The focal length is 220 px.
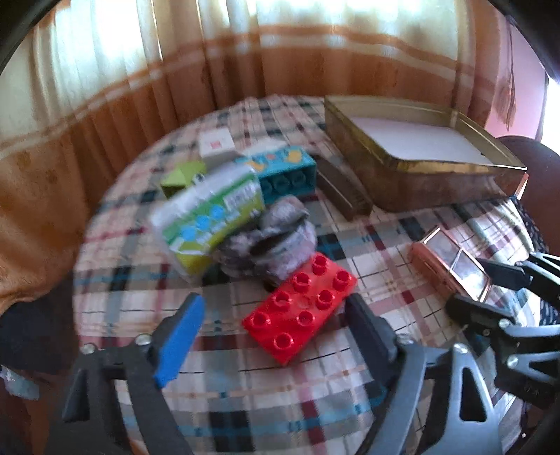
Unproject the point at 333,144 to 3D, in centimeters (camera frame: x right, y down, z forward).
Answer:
(7.8, -12.4, 25.3)

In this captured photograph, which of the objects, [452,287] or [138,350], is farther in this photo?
[452,287]

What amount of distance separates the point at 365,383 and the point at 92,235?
0.27m

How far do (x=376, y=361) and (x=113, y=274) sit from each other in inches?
7.48

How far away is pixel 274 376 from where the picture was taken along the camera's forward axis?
96mm

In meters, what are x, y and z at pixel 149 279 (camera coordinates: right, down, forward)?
(-0.093, 0.029, 0.140)

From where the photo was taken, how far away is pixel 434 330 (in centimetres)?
10.0

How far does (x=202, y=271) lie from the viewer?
13.6cm

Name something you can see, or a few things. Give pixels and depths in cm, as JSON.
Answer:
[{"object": "red brick", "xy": [300, 306], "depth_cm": 10.5}]

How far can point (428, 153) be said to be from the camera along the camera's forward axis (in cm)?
21.9

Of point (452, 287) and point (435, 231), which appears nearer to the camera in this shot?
point (452, 287)

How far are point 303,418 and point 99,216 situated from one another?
0.28 metres

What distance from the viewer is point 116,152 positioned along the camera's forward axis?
2.369 ft

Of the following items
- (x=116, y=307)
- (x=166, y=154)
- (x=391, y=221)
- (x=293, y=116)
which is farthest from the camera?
(x=293, y=116)

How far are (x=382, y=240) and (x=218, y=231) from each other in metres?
0.12

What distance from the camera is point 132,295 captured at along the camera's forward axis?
0.424ft

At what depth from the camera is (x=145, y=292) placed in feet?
0.43

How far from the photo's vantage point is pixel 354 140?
0.19 metres
